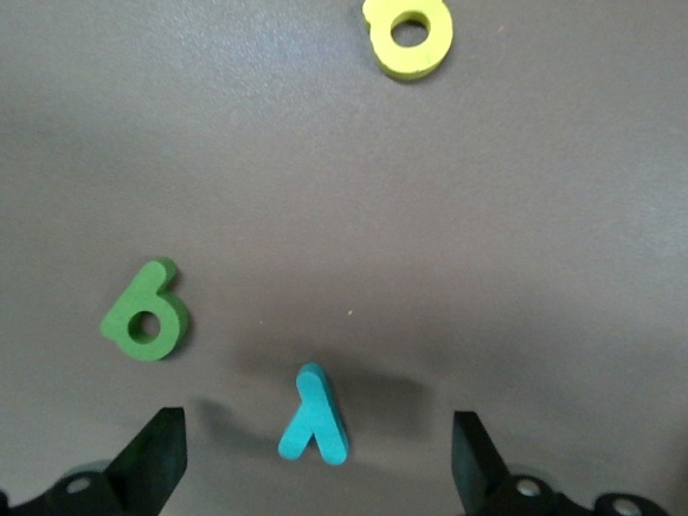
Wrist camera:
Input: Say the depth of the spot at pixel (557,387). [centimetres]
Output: 15.6 cm
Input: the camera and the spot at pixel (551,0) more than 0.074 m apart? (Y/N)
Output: Y
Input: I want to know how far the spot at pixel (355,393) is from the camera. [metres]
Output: 0.160 m
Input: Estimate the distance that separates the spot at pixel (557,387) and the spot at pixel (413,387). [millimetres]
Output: 49 mm
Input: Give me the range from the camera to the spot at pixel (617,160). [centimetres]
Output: 14.5 cm
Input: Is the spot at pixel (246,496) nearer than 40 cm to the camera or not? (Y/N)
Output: Y
